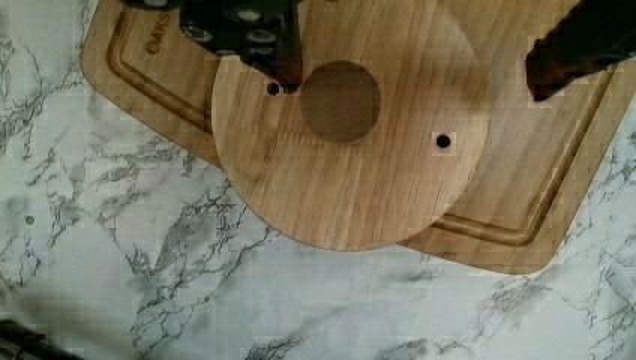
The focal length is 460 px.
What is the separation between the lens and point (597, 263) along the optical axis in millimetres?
277

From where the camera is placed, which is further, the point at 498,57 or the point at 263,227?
the point at 263,227

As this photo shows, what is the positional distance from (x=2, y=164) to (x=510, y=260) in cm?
32.2

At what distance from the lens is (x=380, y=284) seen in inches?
11.21

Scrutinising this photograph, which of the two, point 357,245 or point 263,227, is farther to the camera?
point 263,227

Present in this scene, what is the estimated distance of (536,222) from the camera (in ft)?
0.854

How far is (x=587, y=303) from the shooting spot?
0.914 feet

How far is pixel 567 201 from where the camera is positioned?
0.258 meters

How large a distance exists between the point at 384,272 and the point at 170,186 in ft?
0.472

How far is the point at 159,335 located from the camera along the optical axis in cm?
30.0

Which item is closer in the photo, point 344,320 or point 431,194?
point 431,194

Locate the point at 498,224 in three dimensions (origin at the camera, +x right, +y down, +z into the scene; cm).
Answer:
(9.8, 2.8, 26.1)

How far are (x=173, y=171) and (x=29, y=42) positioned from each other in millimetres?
124

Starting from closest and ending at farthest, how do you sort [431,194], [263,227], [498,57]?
[431,194] → [498,57] → [263,227]

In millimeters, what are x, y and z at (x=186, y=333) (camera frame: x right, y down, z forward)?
(-89, 102, 298)

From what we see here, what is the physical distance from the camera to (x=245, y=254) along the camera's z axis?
0.954ft

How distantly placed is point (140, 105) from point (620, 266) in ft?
0.980

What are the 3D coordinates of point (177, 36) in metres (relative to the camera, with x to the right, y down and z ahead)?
(-0.085, -0.080, 0.267)

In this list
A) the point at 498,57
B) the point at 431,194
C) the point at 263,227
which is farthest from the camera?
the point at 263,227

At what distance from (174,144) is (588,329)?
276mm

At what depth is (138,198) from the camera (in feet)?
0.965

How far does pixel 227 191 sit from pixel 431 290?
0.458 feet

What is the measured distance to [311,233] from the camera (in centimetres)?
23.7
